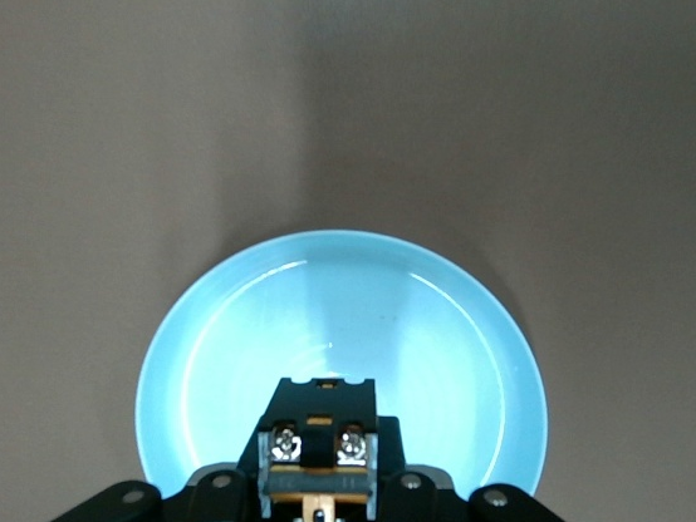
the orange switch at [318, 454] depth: 11.3 centimetres
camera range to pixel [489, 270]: 21.8 centimetres
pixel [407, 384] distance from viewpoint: 22.1 centimetres
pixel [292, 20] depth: 20.8 centimetres
